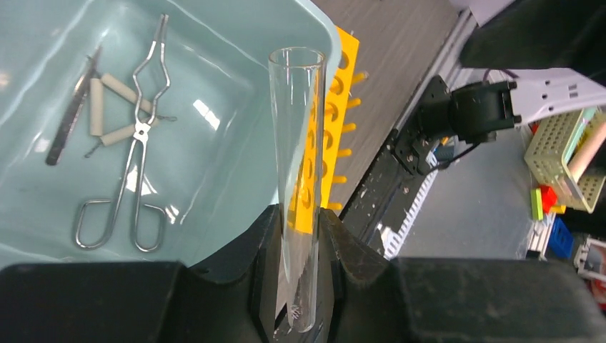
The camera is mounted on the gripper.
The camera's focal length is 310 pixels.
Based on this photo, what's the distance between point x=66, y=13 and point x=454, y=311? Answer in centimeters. 32.2
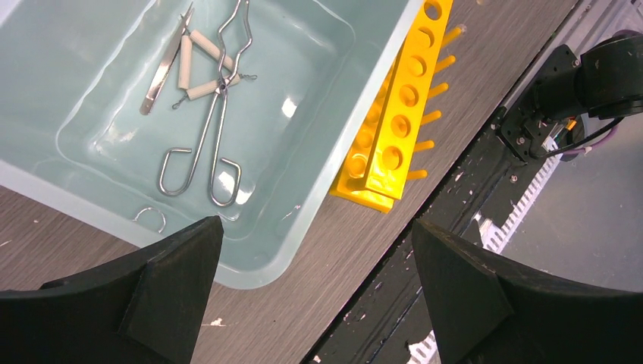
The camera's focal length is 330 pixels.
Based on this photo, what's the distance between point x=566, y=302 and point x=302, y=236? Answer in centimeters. 17.1
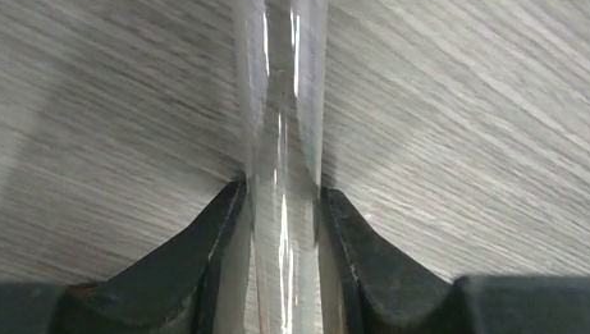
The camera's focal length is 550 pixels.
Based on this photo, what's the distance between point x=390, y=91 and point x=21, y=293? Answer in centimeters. 10.7
